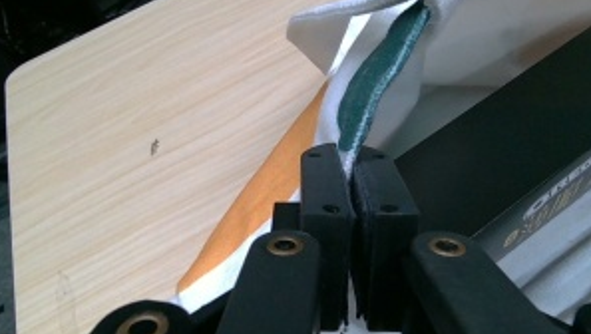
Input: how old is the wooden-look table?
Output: Can't tell from a photo
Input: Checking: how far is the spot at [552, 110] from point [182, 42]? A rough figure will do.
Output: 32 cm
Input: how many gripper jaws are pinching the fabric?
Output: Two
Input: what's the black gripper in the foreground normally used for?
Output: It's for grasping and holding objects.
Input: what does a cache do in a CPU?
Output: It keeps recently used data close to the cores so they don't have to wait on slower main memory.
